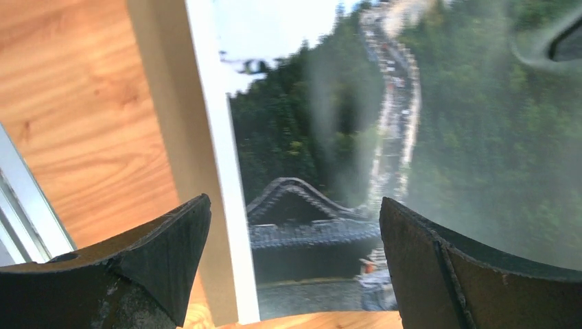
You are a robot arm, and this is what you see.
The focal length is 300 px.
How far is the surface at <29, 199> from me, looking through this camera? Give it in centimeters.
Looks like 28.3 cm.

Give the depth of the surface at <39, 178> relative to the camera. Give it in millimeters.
Roughly 279 mm from the viewpoint.

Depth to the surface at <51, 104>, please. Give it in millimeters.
Its depth is about 270 mm.

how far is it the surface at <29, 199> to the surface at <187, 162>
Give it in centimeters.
15.2 cm or so.

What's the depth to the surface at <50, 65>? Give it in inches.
10.4 in, roughly.

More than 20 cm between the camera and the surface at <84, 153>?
Yes

